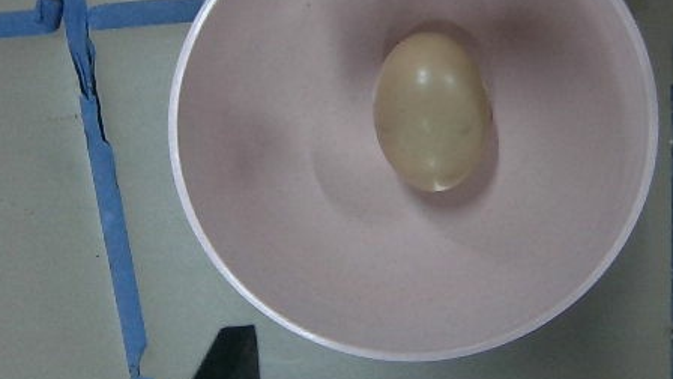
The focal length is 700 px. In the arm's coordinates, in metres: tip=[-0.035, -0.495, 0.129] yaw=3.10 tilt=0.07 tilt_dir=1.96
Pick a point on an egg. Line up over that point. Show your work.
Egg: pixel (433, 115)
Going straight down, the gripper lands at: (437, 184)
Gap right in the picture ≈ -0.002 m
Gap up in the picture ≈ 0.035 m
Picture right, in the arm's axes = (cos(yaw), sin(yaw)) = (cos(3.10), sin(3.10)) = (-0.999, 0.042)
Picture up, in the arm's axes = (-sin(yaw), cos(yaw)) = (-0.042, -0.999)
Move = gap right * picture right + gap up * picture up = -0.002 * (-0.999, 0.042) + 0.035 * (-0.042, -0.999) = (0.001, -0.035) m
Target = tip + move = (-0.035, -0.495) + (0.001, -0.035) = (-0.034, -0.530) m
Distance to move = sqrt(0.001^2 + (-0.035)^2) = 0.035 m
Lined up before the move (within 0.02 m)? 0.035 >= 0.02, so no
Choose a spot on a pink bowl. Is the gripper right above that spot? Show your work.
Pink bowl: pixel (373, 268)
Going straight down, the gripper lands at: (437, 184)
Gap right in the picture ≈ -0.026 m
Gap up in the picture ≈ -0.025 m
Picture right, in the arm's axes = (cos(yaw), sin(yaw)) = (cos(3.10), sin(3.10)) = (-0.999, 0.042)
Picture up, in the arm's axes = (-sin(yaw), cos(yaw)) = (-0.042, -0.999)
Move = gap right * picture right + gap up * picture up = -0.026 * (-0.999, 0.042) + (-0.025) * (-0.042, -0.999) = (0.027, 0.024) m
Target = tip + move = (-0.035, -0.495) + (0.027, 0.024) = (-0.008, -0.471) m
Distance to move = sqrt(0.027^2 + 0.024^2) = 0.036 m
Lined up (within 0.02 m)? 0.036 >= 0.02, so no
